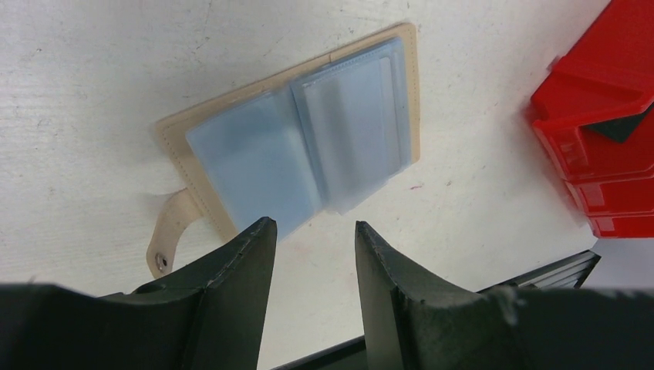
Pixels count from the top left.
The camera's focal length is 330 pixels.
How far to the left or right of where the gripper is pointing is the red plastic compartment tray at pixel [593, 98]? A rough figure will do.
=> From here, 21 centimetres to the right.
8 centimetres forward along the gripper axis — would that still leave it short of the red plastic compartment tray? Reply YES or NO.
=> YES
